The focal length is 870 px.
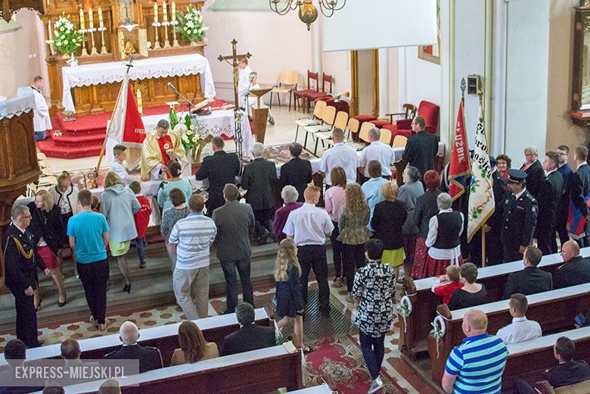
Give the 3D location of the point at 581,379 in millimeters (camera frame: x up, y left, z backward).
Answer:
(-1258, -1980, -6000)

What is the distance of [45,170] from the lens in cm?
1308

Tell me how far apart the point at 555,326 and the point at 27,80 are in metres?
12.8

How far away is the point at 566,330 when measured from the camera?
7.64 m

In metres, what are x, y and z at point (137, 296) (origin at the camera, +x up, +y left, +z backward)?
(-1.09, 1.73, -9.54)

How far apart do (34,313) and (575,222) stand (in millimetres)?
6051

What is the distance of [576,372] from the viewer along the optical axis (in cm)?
598

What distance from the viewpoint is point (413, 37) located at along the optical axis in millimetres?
5730

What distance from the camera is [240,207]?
8.58 m

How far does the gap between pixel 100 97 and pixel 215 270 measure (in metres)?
7.80

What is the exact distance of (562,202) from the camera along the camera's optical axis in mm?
9969

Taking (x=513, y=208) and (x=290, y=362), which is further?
(x=513, y=208)

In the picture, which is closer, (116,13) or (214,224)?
(214,224)

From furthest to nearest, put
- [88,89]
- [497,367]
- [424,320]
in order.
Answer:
[88,89]
[424,320]
[497,367]

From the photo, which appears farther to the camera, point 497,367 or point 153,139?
point 153,139

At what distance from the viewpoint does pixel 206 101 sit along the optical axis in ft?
48.5

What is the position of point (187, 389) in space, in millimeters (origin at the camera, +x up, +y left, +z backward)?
(-1401, 787, -6336)

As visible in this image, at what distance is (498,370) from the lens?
19.7 feet

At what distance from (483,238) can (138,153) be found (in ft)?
17.3

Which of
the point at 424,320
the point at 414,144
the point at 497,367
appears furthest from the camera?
the point at 414,144

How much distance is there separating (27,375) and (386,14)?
11.9ft

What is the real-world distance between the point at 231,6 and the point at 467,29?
903cm

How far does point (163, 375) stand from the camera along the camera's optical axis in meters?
6.19
